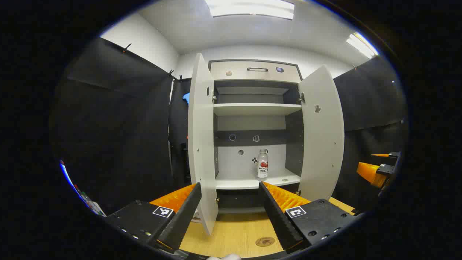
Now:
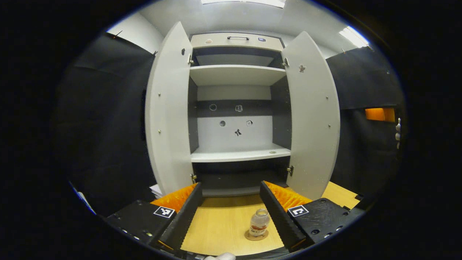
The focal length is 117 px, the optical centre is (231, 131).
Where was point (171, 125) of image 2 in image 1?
[205, 167]
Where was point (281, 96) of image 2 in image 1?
[295, 126]
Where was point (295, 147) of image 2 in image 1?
[304, 175]
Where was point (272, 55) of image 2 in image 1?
[289, 87]
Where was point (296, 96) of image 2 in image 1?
[308, 133]
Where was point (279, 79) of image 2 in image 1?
[295, 112]
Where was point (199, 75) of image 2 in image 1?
[220, 110]
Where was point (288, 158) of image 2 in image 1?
[298, 184]
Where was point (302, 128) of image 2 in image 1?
[311, 162]
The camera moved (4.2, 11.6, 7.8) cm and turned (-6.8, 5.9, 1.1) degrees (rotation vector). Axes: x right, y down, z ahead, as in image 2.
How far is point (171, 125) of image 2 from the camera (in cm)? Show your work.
Same point in image 1: (205, 167)
Lens distortion: too large to triangulate
Estimated depth ≈ 29.6 cm
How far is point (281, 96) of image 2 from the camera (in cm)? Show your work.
Same point in image 1: (295, 126)
Lens distortion: too large to triangulate
Estimated depth ≈ 57.0 cm
